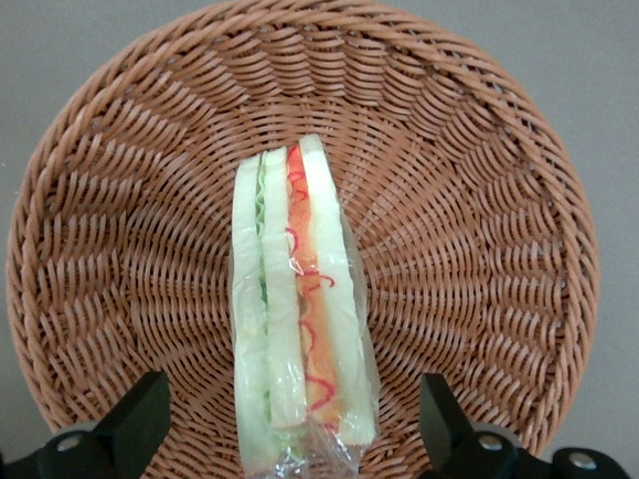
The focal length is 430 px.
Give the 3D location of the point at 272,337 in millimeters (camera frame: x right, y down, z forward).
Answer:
(-17, 36, 158)

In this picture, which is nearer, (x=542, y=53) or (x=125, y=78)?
(x=125, y=78)

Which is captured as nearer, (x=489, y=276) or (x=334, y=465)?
(x=334, y=465)

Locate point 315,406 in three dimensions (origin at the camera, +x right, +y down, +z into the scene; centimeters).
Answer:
(-0.1, 5.7, 14.5)

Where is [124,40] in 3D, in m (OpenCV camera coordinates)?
(-0.113, -0.115, 0.249)

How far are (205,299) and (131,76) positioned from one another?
12.6cm

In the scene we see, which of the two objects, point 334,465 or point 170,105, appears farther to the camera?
point 170,105

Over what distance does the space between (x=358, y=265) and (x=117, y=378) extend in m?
0.161

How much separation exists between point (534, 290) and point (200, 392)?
20.4cm

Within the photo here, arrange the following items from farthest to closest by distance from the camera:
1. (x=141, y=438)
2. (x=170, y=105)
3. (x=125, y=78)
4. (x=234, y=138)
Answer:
(x=234, y=138) > (x=170, y=105) > (x=125, y=78) > (x=141, y=438)

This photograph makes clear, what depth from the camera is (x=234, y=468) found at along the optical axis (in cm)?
25.8

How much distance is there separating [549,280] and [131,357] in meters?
0.243

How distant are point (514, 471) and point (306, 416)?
6.8 centimetres

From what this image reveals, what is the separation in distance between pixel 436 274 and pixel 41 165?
0.212 m

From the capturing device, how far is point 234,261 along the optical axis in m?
0.184

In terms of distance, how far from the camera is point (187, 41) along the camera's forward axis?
0.637ft

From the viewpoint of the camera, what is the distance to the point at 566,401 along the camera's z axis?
21.0cm

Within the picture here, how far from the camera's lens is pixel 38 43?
25.0cm

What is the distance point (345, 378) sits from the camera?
150 millimetres

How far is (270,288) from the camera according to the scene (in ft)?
0.559

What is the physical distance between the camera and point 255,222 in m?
0.194

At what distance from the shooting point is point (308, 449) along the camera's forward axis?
0.142 meters

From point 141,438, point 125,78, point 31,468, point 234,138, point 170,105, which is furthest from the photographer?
point 234,138
